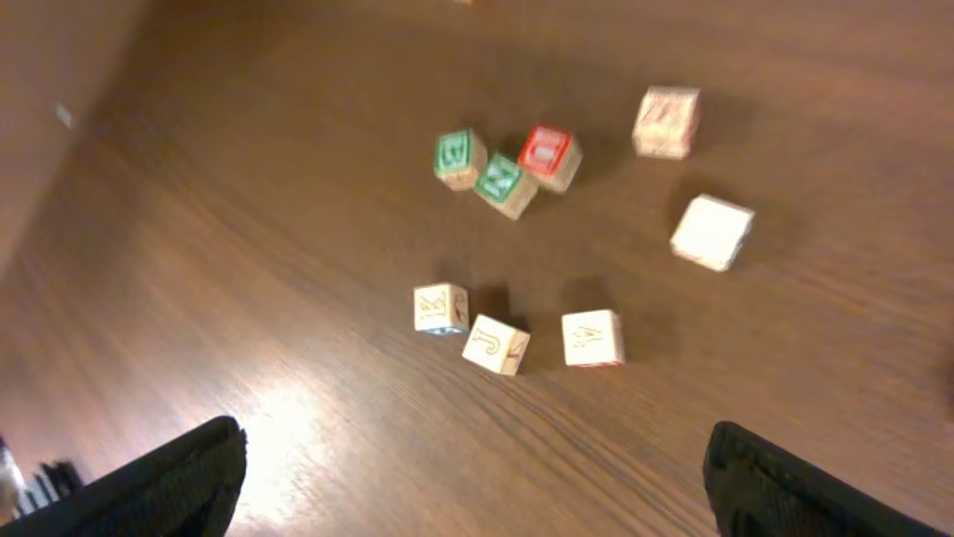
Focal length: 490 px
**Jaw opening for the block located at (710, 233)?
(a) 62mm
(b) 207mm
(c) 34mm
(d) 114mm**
c

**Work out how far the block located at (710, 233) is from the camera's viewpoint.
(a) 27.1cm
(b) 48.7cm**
a

